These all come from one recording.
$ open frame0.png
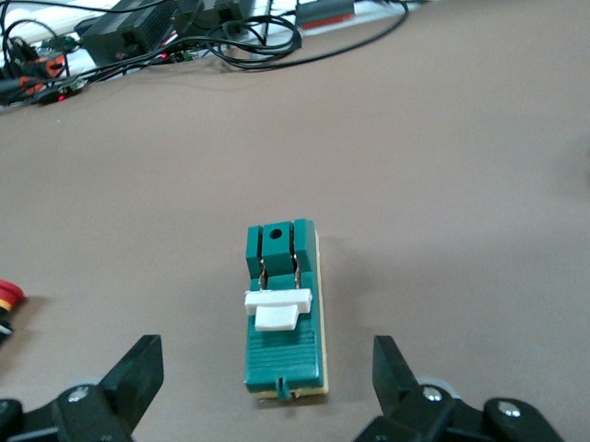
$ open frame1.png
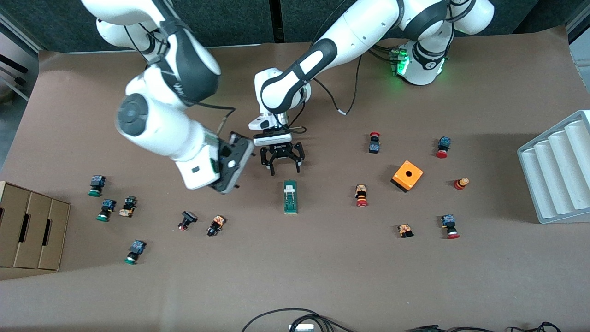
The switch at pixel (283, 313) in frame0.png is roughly 4.6 centimeters across.
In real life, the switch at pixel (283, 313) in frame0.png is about 10.9 centimeters long.
